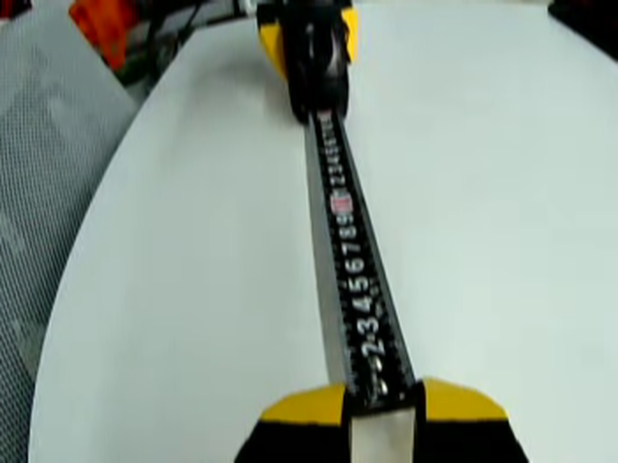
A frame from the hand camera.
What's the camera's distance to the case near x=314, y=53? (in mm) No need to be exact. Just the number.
235
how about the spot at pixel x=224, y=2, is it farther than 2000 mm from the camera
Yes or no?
No
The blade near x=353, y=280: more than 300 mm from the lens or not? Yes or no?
No
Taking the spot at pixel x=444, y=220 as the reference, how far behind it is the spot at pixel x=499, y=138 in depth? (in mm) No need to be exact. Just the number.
42
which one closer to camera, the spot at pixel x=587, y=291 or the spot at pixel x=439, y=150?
spot at pixel x=587, y=291
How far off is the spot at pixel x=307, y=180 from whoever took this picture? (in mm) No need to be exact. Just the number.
224
